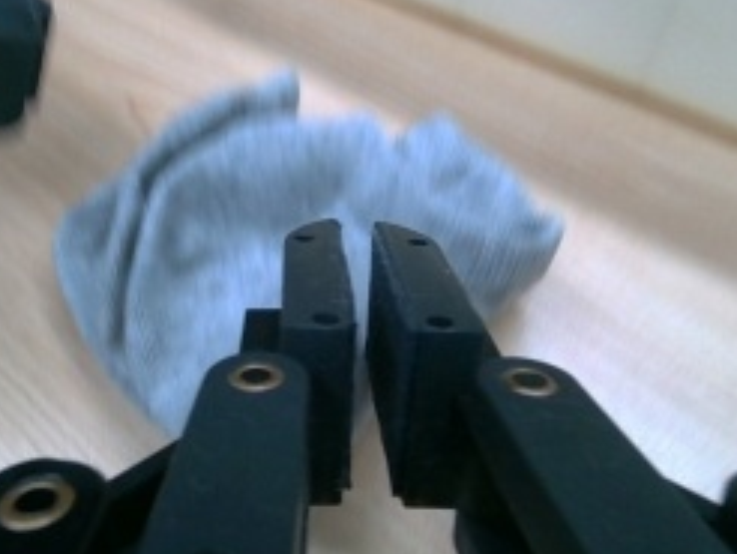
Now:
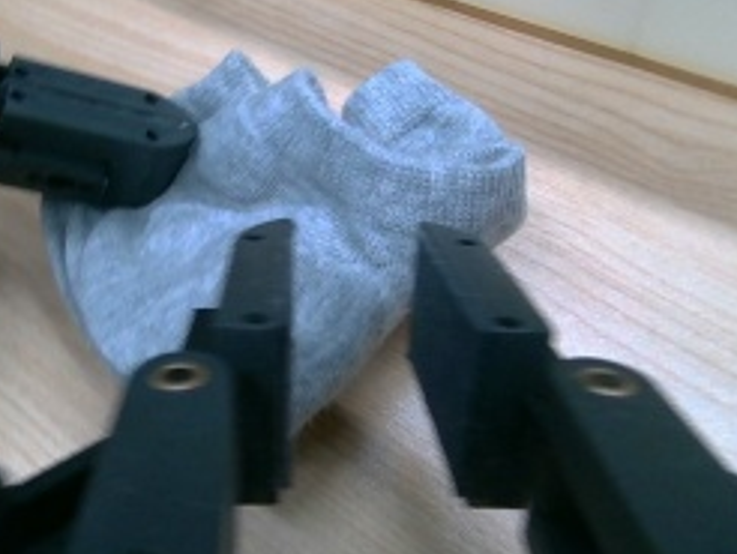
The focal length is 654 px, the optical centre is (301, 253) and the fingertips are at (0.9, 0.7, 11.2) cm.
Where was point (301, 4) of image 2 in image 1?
[321, 22]
